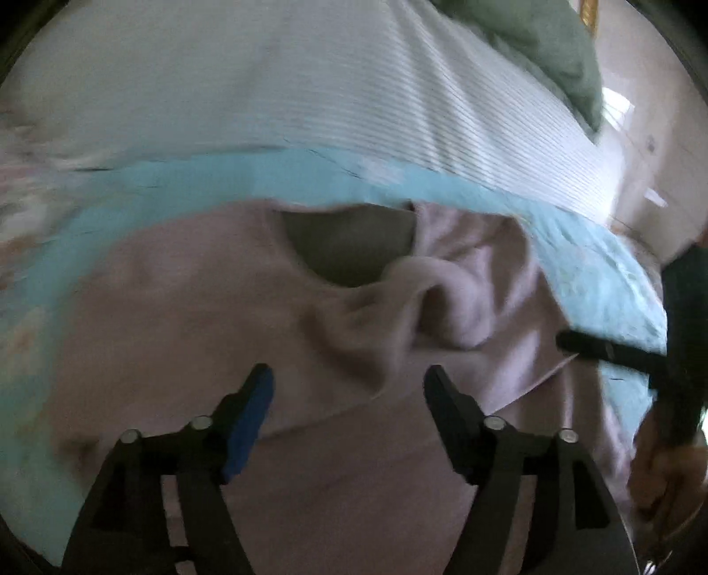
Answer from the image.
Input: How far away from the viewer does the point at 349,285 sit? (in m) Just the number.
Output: 0.221
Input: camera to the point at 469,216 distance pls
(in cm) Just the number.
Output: 31.3
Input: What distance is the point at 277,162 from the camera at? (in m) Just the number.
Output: 0.305
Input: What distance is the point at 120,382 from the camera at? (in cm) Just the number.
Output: 12.9
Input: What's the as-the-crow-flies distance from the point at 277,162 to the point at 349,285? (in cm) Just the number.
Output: 20.2
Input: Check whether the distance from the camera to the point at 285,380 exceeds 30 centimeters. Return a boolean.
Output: False
